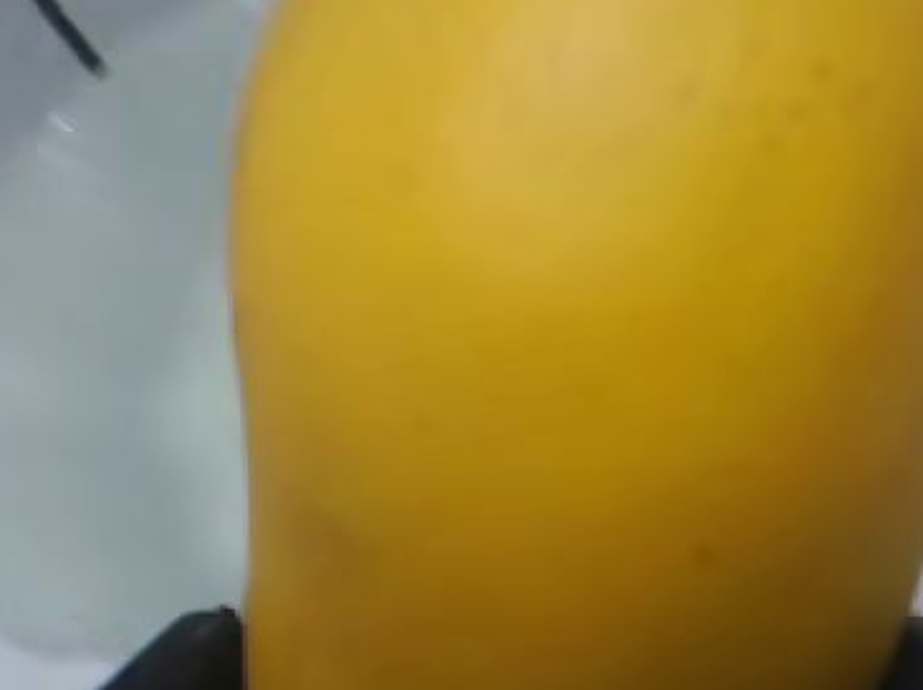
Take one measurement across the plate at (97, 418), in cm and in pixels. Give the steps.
Actual span ≈ 16.0 cm
Opposite edges: (77, 659), (117, 49)
Span in the image = √((117 − 77)² + (659 − 49)²) = 611 px
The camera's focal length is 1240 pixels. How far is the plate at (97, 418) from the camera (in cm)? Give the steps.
Depth = focal length × actual span ÷ span in the image = 1240 × 16.0 ÷ 611 = 32.5 cm
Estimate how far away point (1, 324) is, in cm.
32.3
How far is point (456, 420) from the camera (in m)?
0.08
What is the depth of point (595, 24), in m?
0.07
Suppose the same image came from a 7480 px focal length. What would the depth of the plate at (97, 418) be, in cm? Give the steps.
Depth = focal length × actual span ÷ span in the image = 7480 × 16.0 ÷ 611 = 195.9 cm
